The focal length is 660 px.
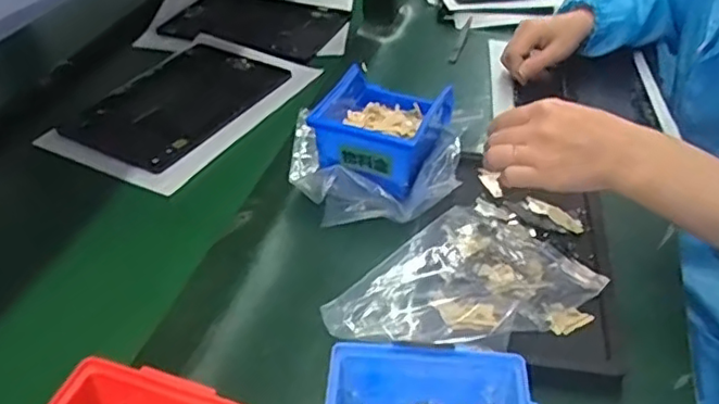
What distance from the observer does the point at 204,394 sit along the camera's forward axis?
1.272 ft

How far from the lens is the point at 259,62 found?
821 millimetres

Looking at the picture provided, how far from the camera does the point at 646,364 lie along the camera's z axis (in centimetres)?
47.6

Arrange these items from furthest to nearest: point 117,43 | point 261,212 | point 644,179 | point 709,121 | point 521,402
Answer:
point 117,43 > point 709,121 > point 261,212 > point 644,179 > point 521,402

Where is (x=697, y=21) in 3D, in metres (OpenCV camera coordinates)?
(0.393, -0.210, 0.763)

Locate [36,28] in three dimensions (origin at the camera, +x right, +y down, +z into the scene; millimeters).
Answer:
(-581, -311, 1182)

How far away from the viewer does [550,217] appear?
588 millimetres

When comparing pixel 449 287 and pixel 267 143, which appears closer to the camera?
pixel 449 287

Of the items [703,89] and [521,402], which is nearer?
[521,402]

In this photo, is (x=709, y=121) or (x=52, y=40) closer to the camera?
(x=709, y=121)

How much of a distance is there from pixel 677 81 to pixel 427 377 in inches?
20.19

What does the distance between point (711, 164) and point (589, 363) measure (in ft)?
0.562

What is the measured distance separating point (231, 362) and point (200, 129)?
0.303 meters

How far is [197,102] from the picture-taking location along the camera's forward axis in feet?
2.479

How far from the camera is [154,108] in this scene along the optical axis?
752 mm

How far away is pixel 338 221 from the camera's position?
1.968 feet

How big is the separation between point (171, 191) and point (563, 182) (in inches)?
14.39

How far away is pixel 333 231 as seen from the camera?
1.953ft

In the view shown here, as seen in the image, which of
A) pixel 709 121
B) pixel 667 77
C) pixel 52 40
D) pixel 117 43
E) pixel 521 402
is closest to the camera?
pixel 521 402

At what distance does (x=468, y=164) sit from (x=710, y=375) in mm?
368

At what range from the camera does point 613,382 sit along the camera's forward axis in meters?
0.459

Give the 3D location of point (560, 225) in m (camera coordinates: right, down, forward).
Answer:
(0.178, 0.021, 0.581)

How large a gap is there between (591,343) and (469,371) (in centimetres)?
12.3
